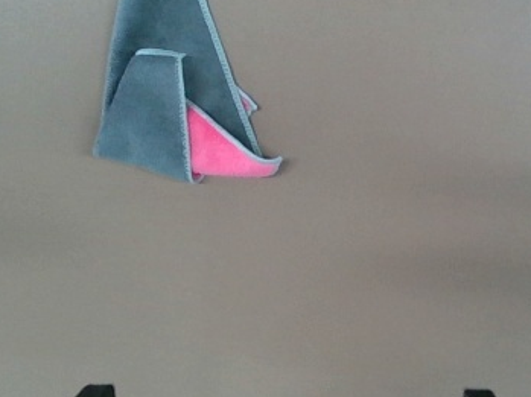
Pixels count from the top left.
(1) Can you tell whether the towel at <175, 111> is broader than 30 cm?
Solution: No
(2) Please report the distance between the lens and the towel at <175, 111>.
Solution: About 53.3 cm
